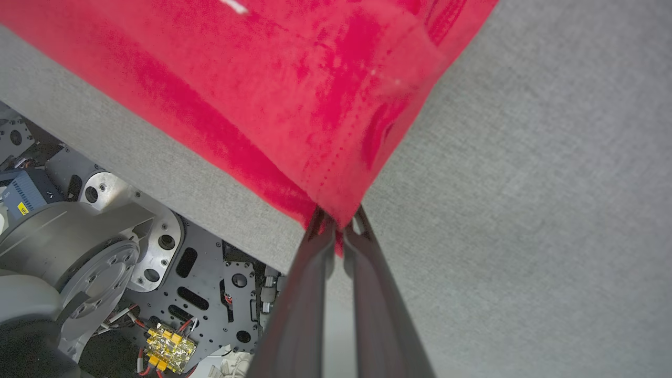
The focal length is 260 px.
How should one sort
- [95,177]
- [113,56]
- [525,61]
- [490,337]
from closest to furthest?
[525,61]
[113,56]
[490,337]
[95,177]

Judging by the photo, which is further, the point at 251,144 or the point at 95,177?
the point at 95,177

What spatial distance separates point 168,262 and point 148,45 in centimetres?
35.4

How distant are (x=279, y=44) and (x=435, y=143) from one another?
0.280 feet

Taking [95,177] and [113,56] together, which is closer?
[113,56]

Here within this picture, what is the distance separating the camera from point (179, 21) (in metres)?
0.118

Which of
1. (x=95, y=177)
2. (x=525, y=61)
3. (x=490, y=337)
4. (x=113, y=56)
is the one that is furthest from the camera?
(x=95, y=177)

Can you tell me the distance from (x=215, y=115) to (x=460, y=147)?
0.410 feet

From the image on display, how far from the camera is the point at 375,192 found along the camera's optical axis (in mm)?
136

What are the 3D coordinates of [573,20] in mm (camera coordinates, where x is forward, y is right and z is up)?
(102, 100, 70)

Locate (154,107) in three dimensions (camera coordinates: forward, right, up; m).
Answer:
(0.139, -0.098, 0.043)

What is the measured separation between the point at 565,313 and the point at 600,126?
0.109m

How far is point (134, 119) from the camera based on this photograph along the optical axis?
145 millimetres

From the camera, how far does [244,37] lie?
117 millimetres

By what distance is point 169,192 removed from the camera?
0.157 m

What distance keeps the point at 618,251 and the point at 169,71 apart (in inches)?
10.05

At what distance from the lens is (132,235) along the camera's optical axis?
362mm

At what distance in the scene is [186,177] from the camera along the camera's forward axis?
0.498 feet

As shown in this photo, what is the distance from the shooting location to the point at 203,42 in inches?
4.75

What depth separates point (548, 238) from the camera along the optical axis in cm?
13.3

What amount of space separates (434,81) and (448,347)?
163 mm

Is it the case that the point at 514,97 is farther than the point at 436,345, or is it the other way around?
the point at 436,345

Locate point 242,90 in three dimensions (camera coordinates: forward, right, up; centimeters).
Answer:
(12.6, -4.5, 4.7)
